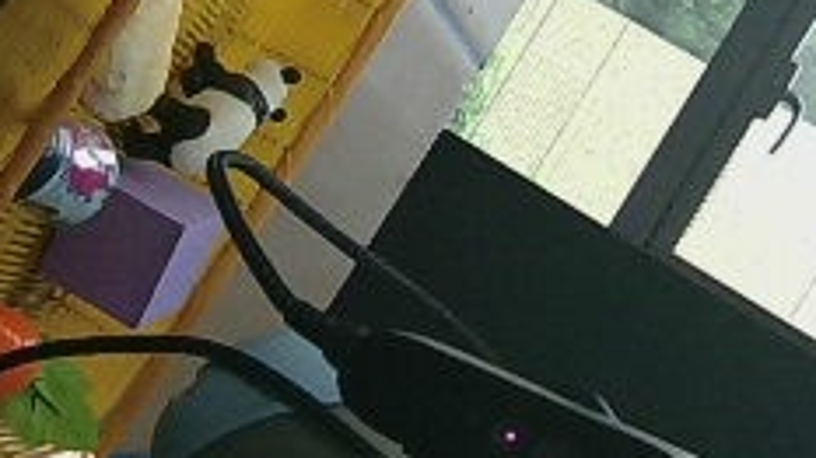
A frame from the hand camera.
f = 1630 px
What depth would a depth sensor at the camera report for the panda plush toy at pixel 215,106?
81.2 cm

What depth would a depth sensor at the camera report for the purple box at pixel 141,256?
78.3 cm

